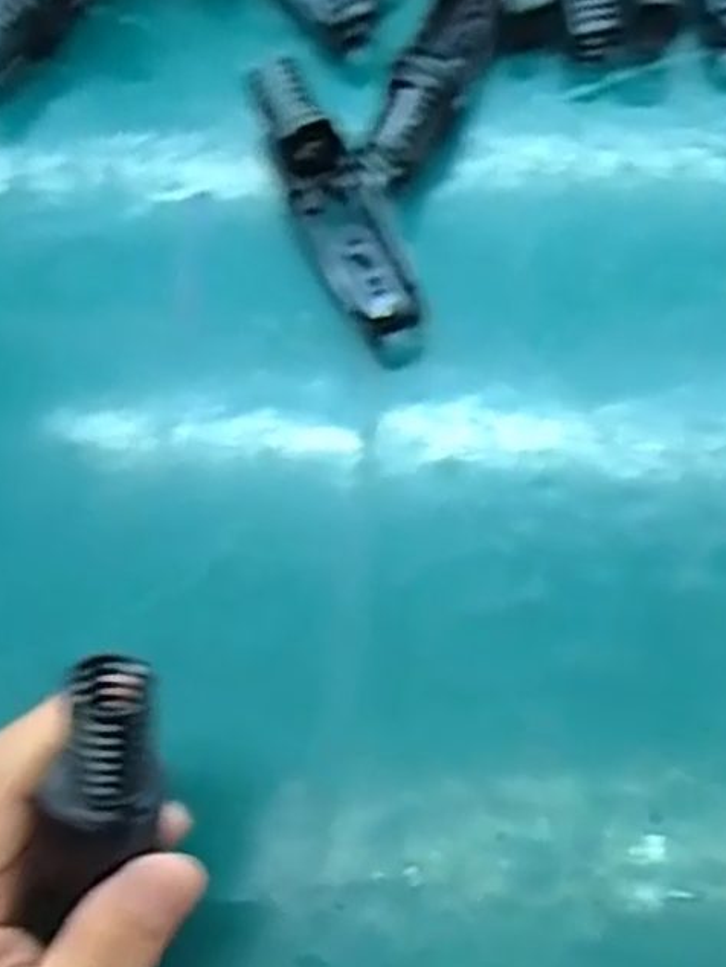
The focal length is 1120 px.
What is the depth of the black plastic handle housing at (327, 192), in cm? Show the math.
Edges: (264, 66), (411, 361)
Physical size: about 12.6 cm
Size in pixels = sqrt((411 - 264)^2 + (361 - 66)^2) = 330 px
Distance = focal length * physical size / size in pixels = 1120 * 12.6 / 330 = 42.8 cm
